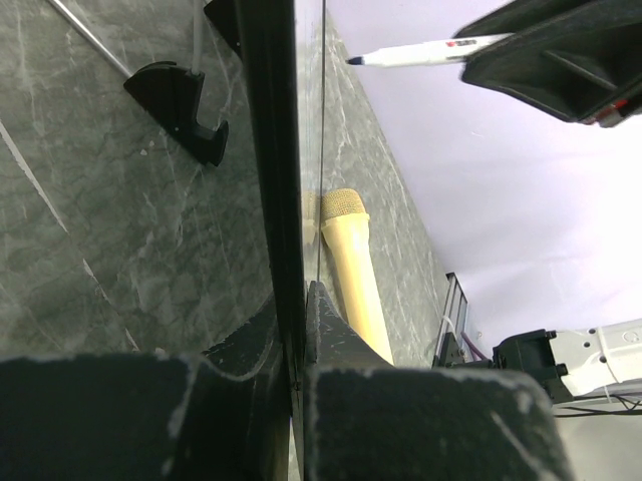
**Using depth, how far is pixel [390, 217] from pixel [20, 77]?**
47.6 centimetres

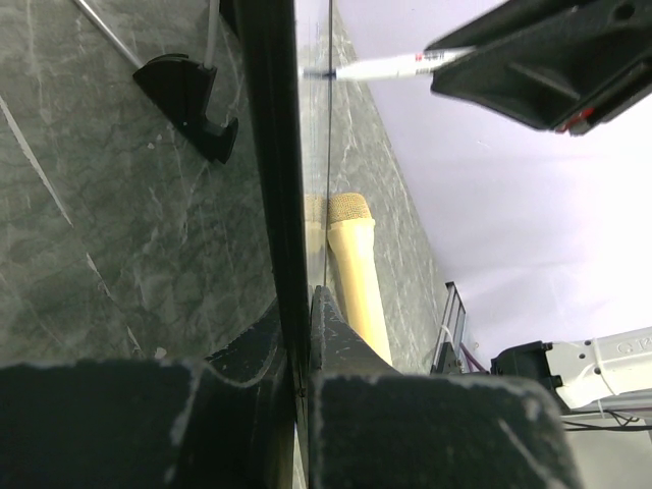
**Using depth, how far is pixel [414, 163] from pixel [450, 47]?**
56.1 centimetres

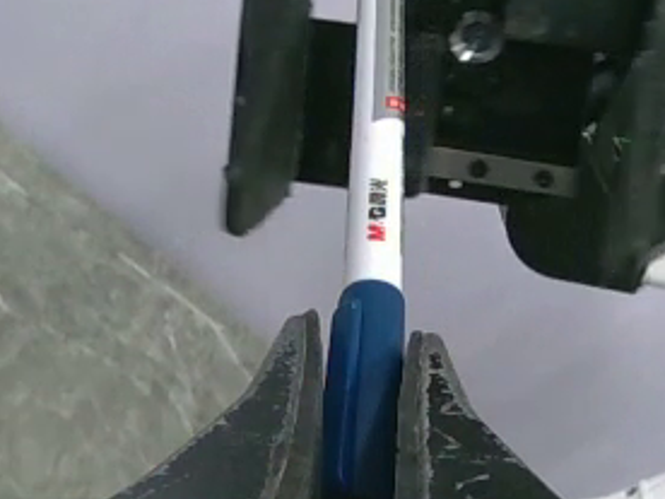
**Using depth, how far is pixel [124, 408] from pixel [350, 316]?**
50.8 centimetres

